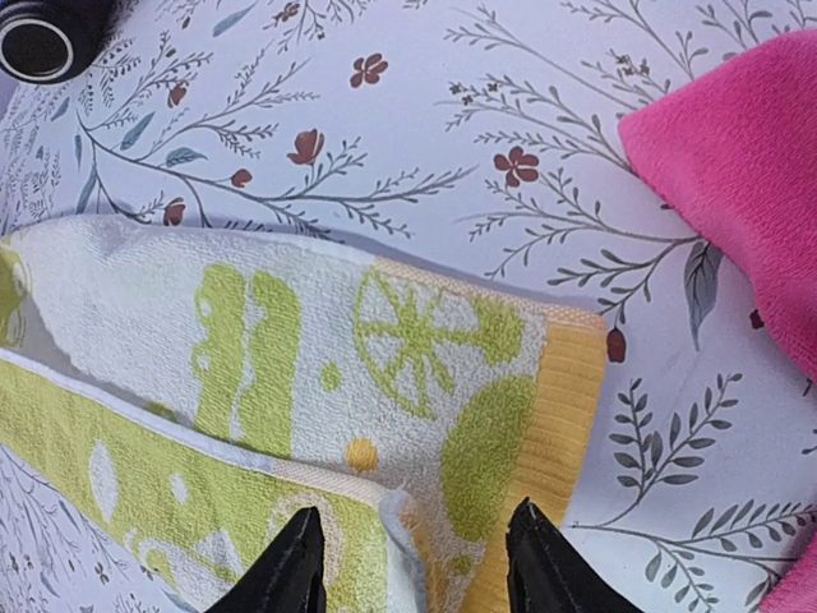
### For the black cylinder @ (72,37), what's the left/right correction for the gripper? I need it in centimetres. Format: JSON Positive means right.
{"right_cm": -24.3}

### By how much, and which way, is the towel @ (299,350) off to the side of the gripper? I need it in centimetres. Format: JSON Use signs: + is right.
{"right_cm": -3.9}

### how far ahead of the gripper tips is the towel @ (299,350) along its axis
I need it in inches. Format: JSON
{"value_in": 2.5}

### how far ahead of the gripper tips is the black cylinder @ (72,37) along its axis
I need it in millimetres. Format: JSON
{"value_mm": 206}

